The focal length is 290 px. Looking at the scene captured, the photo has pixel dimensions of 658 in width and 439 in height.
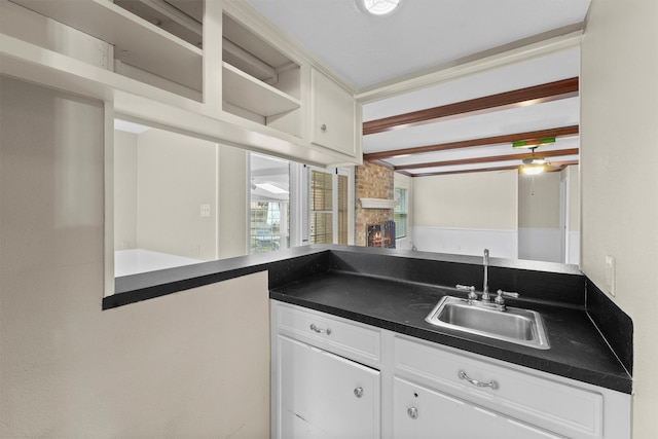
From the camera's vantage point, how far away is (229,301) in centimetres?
134

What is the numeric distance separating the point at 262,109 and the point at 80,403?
4.78 feet

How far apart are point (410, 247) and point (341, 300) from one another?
21.2ft

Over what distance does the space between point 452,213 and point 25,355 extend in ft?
24.3

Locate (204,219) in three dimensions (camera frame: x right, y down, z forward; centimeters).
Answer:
(-134, 0, 307)

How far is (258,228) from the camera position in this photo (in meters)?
3.54

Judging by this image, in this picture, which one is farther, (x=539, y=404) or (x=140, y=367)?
(x=140, y=367)

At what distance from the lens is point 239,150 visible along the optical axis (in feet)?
10.0

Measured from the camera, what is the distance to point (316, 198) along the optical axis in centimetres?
405

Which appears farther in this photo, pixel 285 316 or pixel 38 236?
pixel 285 316

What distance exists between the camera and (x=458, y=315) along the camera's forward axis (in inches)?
55.7

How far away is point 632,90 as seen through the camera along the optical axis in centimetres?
77

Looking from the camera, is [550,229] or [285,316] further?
[550,229]

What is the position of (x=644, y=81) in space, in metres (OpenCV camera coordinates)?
(0.78, -0.34, 0.71)

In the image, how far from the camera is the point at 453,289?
1.58 m

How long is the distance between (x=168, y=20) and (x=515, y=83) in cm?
226

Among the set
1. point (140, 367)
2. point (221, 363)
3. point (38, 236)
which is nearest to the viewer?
point (38, 236)

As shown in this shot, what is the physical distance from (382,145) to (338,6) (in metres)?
3.10

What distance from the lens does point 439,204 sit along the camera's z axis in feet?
23.7

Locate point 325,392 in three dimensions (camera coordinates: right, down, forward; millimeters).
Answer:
(-17, 803, 1334)

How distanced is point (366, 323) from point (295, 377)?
1.73ft

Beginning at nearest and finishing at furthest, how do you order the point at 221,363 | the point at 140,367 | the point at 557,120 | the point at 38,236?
the point at 38,236, the point at 140,367, the point at 221,363, the point at 557,120

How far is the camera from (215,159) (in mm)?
2926
